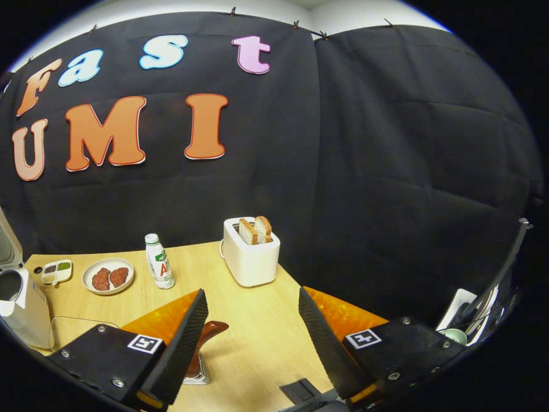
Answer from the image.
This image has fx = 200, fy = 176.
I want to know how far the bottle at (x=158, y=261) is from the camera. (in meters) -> about 0.439 meters
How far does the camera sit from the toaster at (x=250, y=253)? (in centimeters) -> about 48.5 centimeters
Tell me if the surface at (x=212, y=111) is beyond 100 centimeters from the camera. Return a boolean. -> false
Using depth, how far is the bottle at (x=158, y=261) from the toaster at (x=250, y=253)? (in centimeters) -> about 24.8 centimeters
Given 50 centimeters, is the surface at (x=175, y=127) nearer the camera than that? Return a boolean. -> false
